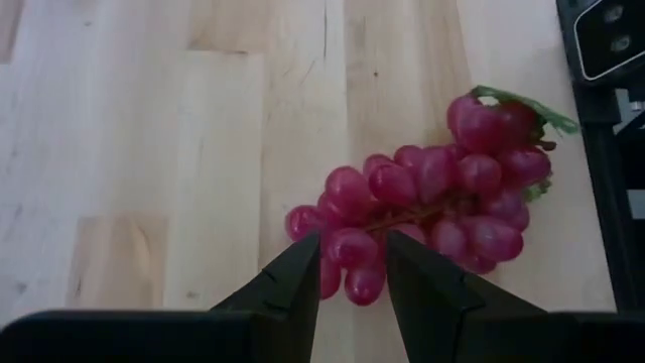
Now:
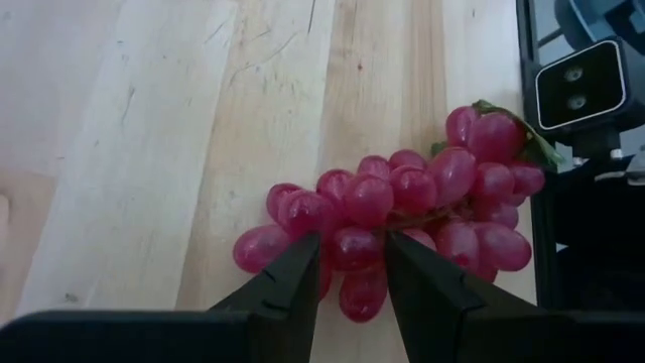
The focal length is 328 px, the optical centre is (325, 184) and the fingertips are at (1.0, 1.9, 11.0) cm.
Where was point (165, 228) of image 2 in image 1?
[240, 243]
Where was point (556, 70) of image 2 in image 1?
[595, 12]
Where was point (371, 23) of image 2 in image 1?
[381, 31]
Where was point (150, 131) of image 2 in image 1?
[218, 170]
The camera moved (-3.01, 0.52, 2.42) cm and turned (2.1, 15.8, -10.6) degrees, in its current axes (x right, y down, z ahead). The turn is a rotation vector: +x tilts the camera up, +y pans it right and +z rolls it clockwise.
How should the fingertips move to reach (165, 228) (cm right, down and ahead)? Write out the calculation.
Same point in image 1: (240, 243)
Lens distortion: small
With the camera's turn undone = (240, 243) rotated by (-2.1, -15.8, 10.6) degrees = (120, 236)
Shift in x = 120 − 165 = -45 px
Pixels from centre = 120 − 325 = -205 px
Depth = (focal length × move right − pixels from centre × move ahead) ÷ shift = (328 × (-3.01) − (-205) × 2.42) ÷ (-45) = (-987.28 − (-496.1)) ÷ (-45) = -491.18 ÷ (-45) = 10.9 cm
Right of the camera = (x − centre x) × depth ÷ focal length = (165 − 325) × 10.9 ÷ 328 = -5.3 cm
Down from the camera = (y − centre y) × depth ÷ focal length = (228 − 184) × 10.9 ÷ 328 = 1.5 cm
From the fingertips = (right, down, depth) − fingertips = (-5.3, 1.5, 10.9) − (1.0, 1.9, 11.0) = (-6.3, -0.4, -0.1) cm
If I closed now, would that point be between the fingertips? no
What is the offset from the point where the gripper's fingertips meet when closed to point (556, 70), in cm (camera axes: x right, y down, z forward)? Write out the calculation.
Same point in image 1: (595, 12)
Lens distortion: small
With the camera's turn undone = (595, 12) rotated by (-2.1, -15.8, 10.6) degrees = (486, 89)
Shift in x = 486 − 556 = -70 px
Pixels from centre = 486 − 325 = 161 px
Depth = (focal length × move right − pixels from centre × move ahead) ÷ shift = (328 × (-3.01) − 161 × 2.42) ÷ (-70) = (-987.28 − 389.62) ÷ (-70) = -1376.9 ÷ (-70) = 19.7 cm
Right of the camera ≈ 14.1 cm
Down from the camera ≈ -7.0 cm
From the fingertips = (right, down, depth) − fingertips = (14.1, -7.0, 19.7) − (1.0, 1.9, 11.0) = (13.1, -8.9, 8.7) cm
If I closed now, would that point be between the fingertips? no
